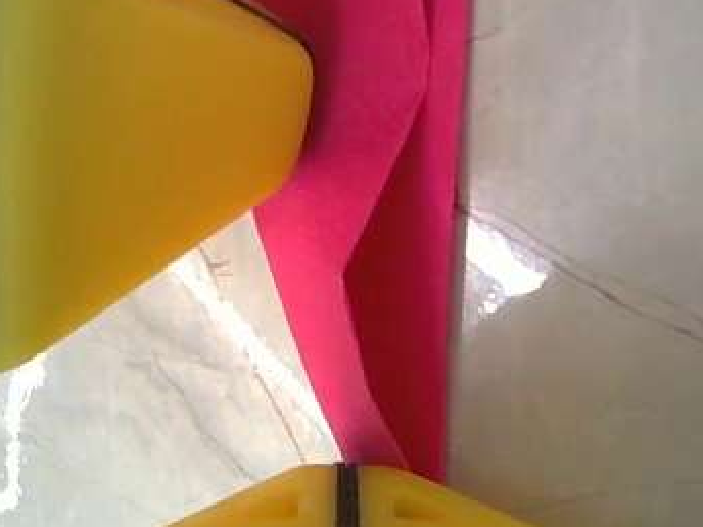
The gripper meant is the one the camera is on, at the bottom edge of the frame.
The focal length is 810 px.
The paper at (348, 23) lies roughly 55 mm from the fingertips.
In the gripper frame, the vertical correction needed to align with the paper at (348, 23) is 53 mm up.
